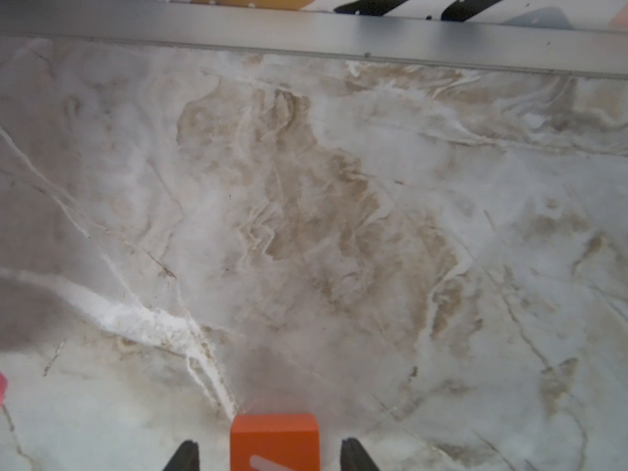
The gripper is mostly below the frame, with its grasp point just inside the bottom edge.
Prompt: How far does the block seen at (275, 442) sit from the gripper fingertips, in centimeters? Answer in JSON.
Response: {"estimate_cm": 0.9}

